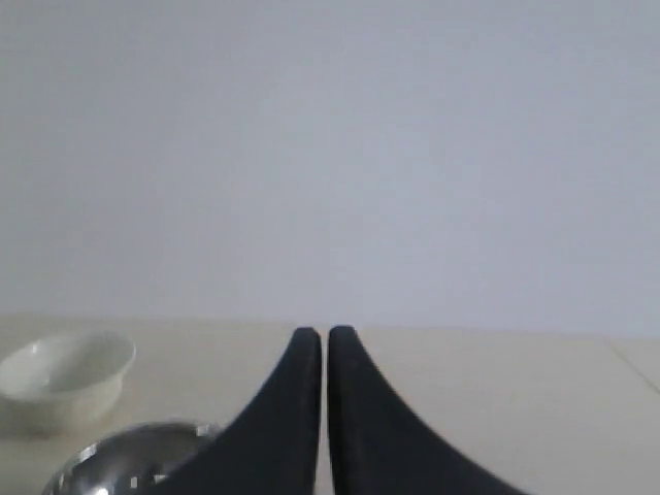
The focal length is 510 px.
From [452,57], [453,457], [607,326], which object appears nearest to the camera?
[453,457]

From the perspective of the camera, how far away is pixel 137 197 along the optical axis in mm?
662

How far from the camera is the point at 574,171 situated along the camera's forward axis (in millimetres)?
649

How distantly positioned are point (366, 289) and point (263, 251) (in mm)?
150

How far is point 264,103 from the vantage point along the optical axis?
626 mm

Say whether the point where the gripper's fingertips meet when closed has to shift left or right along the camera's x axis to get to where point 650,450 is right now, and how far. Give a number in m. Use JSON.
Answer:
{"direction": "right", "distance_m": 0.309}

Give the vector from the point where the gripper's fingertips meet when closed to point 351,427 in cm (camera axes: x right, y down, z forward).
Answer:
(0.4, -0.2, -4.4)

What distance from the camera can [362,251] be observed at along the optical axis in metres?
0.682

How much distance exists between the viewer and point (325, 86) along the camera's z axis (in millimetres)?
620

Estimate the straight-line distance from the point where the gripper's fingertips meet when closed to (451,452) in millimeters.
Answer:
53

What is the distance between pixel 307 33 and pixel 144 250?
0.351 meters

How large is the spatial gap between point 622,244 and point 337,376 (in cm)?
70.1

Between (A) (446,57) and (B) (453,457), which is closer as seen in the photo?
(B) (453,457)

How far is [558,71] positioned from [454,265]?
27.0 centimetres

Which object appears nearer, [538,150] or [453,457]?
[453,457]

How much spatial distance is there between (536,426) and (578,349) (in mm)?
213

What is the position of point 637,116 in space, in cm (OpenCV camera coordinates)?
(37.9, -13.6, 63.0)

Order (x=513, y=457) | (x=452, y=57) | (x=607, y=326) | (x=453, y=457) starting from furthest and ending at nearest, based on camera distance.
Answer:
(x=607, y=326), (x=452, y=57), (x=513, y=457), (x=453, y=457)

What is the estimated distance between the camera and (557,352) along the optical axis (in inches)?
26.65

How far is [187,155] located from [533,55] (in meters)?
0.439

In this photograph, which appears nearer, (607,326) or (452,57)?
(452,57)

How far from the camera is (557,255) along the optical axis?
2.237 feet

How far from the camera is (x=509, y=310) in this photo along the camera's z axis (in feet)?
2.314

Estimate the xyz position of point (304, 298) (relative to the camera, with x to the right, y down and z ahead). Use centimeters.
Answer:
(-3.3, 10.0, 70.2)

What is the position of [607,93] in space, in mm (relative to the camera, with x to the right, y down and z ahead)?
(338, -161, 622)

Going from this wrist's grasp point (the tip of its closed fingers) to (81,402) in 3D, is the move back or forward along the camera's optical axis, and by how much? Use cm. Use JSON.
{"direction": "forward", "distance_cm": 35.4}

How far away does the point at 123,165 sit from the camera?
65.0 cm
